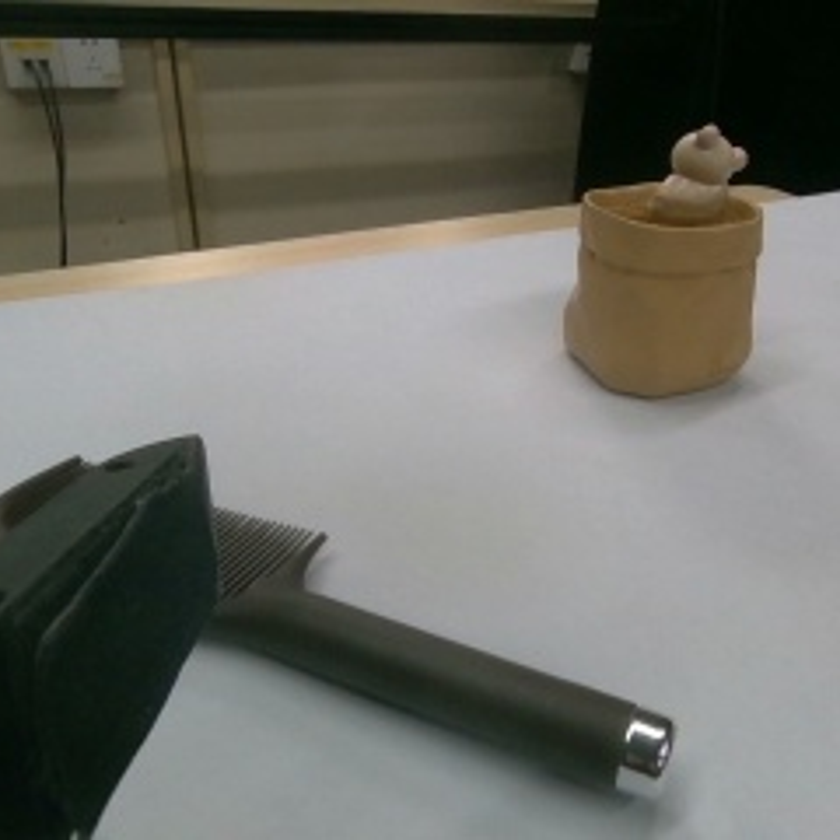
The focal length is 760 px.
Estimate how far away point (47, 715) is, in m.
0.060
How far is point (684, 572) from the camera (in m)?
0.245
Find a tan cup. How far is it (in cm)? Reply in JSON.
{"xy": [659, 313], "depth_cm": 31.2}
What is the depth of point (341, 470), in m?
0.278
